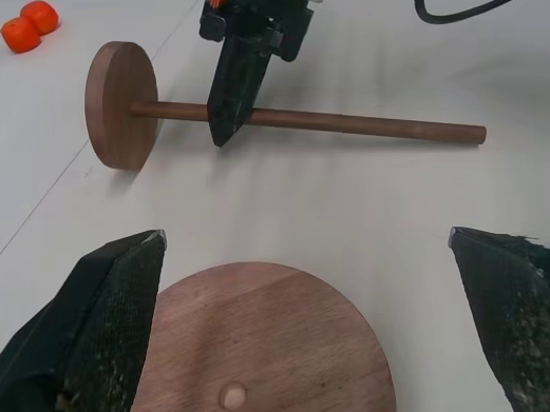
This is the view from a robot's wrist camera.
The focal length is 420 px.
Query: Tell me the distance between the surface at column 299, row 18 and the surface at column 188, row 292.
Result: 16.2 centimetres
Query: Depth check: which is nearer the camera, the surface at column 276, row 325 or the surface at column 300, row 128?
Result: the surface at column 276, row 325
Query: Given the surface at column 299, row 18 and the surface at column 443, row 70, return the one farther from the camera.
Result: the surface at column 443, row 70
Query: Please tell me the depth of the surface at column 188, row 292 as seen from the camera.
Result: 22.5 centimetres
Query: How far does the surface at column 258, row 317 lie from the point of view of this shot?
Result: 20.9 centimetres
